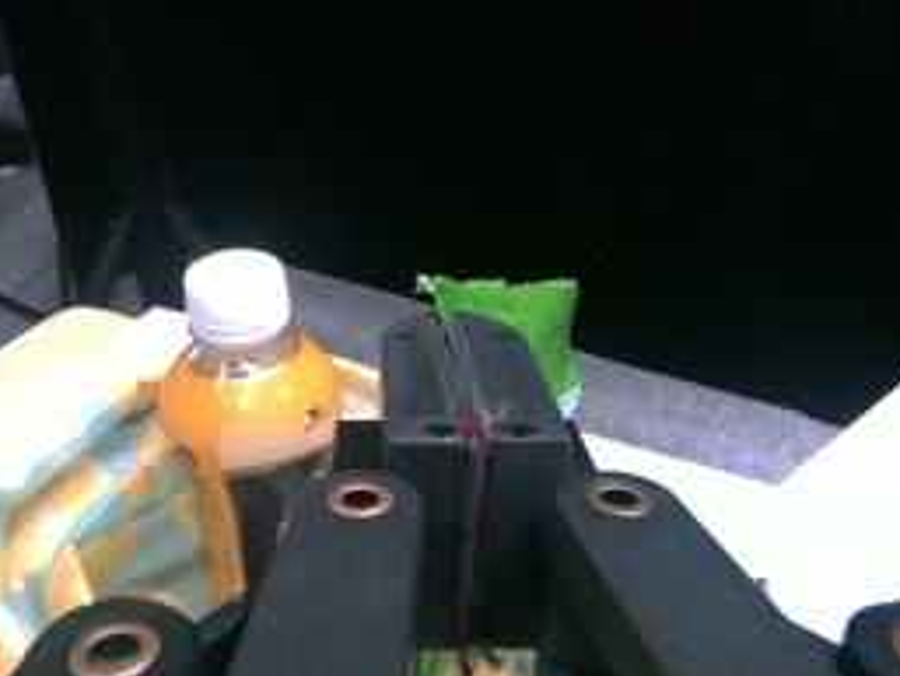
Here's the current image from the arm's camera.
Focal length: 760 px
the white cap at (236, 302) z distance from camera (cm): 22.3
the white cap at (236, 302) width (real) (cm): 3.0
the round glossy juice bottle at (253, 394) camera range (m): 0.232
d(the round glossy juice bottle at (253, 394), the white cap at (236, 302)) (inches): 1.1
